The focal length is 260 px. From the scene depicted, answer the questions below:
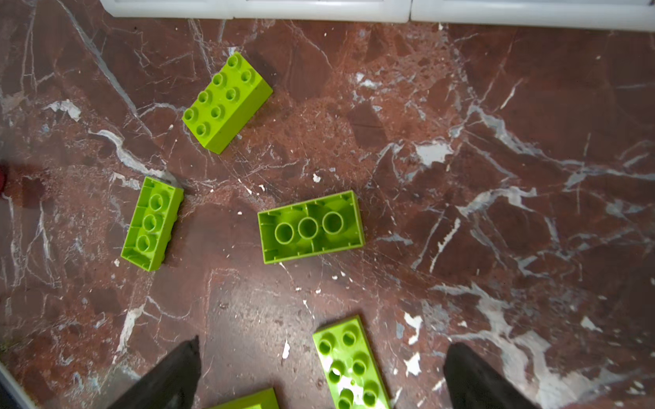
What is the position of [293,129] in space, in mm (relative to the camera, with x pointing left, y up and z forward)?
(26, 52, 196)

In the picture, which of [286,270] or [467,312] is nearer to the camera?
[467,312]

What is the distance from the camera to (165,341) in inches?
8.15

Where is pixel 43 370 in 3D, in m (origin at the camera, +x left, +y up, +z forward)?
(0.261, -0.143, 0.235)

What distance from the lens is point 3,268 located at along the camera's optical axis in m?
0.26

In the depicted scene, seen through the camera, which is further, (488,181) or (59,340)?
(59,340)

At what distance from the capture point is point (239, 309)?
0.639 feet

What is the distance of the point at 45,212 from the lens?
25.0cm

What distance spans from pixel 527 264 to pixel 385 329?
9.0 centimetres

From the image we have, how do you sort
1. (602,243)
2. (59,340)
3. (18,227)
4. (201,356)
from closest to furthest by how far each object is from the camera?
(602,243) < (201,356) < (59,340) < (18,227)

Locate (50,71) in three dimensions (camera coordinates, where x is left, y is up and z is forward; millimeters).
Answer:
(289, 130, 265)

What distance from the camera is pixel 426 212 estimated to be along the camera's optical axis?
0.17 m

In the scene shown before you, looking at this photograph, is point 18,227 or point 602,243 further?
point 18,227

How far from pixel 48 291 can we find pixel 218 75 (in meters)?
0.25

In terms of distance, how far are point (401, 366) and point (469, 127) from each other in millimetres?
145

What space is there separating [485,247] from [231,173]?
0.596ft

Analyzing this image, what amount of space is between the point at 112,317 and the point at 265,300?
145mm

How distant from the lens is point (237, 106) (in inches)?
7.37

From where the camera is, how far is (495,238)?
16.0 centimetres

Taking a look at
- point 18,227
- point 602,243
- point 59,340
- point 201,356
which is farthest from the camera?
point 18,227

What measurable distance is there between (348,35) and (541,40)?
0.390 feet

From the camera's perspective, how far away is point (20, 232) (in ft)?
0.84

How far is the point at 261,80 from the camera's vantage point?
0.610ft
